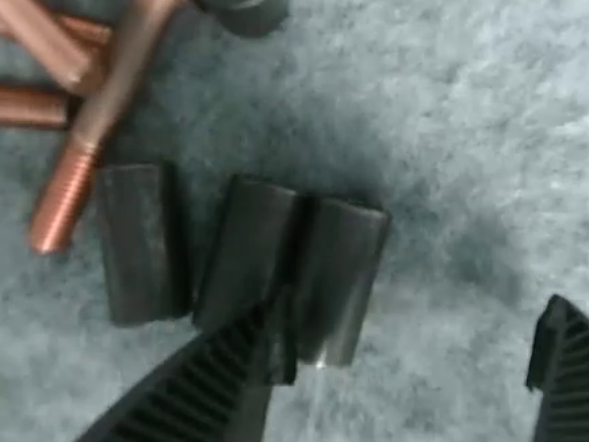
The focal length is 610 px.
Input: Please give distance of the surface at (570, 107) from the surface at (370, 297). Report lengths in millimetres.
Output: Around 60 millimetres.
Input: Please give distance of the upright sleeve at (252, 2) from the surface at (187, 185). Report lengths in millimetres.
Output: Around 48 millimetres.
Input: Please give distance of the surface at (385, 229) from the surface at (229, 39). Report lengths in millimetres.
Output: Around 56 millimetres.
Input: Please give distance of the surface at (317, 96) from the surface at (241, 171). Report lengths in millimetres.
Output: Around 24 millimetres.
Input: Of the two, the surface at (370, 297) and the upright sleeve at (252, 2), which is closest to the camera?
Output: The nearer one is the upright sleeve at (252, 2).
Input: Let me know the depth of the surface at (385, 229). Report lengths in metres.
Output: Maybe 0.126 metres.
